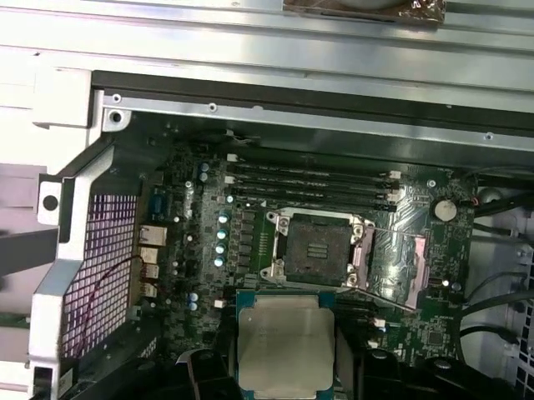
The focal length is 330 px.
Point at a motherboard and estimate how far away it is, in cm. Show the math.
Location: (373, 232)
Edges: (142, 248), (468, 255)
Span in pixels = √((468 - 142)² + (255 - 248)²) = 326 px
Actual span ≈ 30.4 cm
Depth = focal length × actual span / span in pixels = 330 × 30.4 / 326 = 30.8 cm
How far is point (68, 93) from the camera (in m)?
0.17
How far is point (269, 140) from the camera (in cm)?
30.8
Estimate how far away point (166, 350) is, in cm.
32.5
